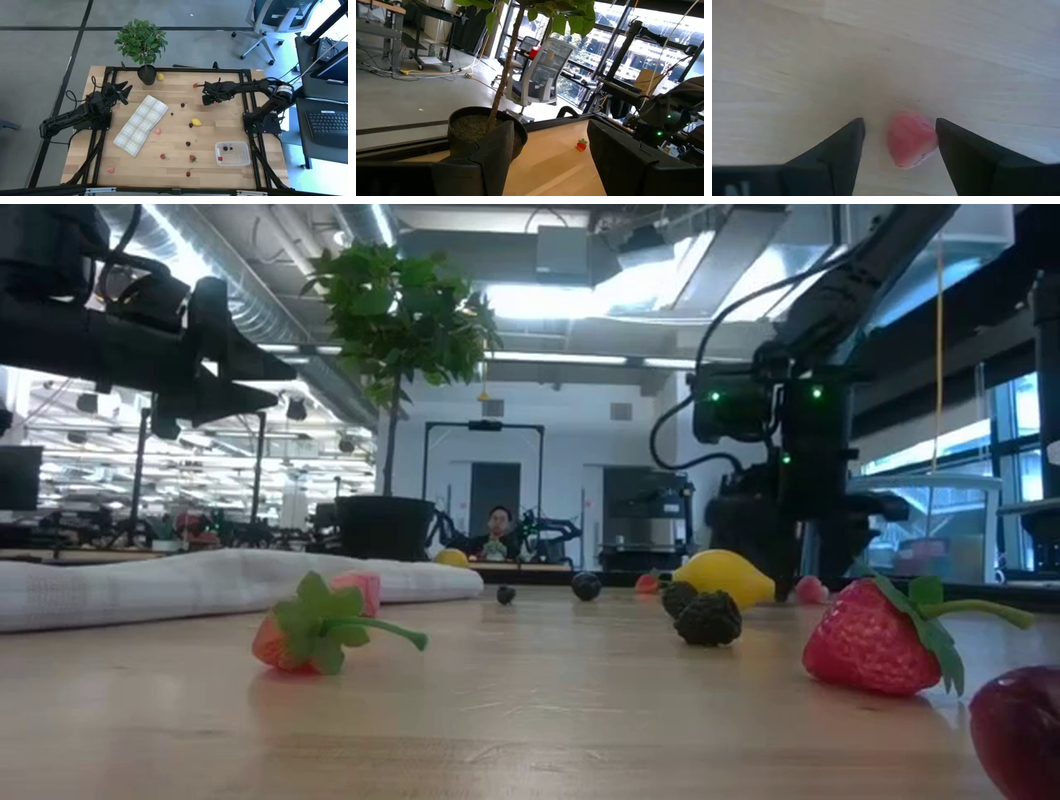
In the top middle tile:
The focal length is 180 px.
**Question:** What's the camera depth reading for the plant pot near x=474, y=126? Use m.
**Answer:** Its depth is about 0.28 m.

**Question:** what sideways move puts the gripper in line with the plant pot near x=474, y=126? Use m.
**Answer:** About 0.10 m to the left, I think.

